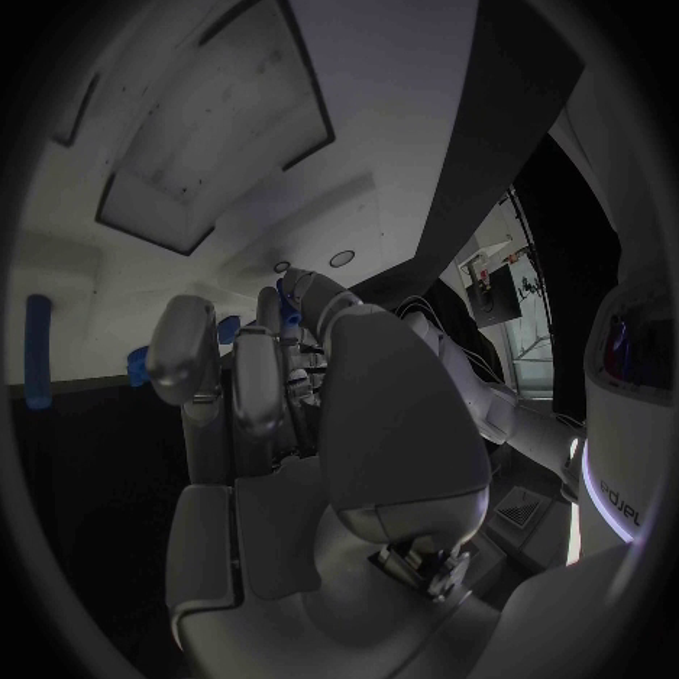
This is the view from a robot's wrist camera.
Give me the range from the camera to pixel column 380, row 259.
0.198 m.
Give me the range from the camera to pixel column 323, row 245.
0.129 m.
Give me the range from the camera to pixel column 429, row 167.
0.093 m.
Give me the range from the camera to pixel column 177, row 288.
0.102 m.
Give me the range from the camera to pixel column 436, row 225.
0.172 m.
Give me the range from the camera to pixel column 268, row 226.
0.096 m.
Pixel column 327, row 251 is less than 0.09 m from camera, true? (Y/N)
N.
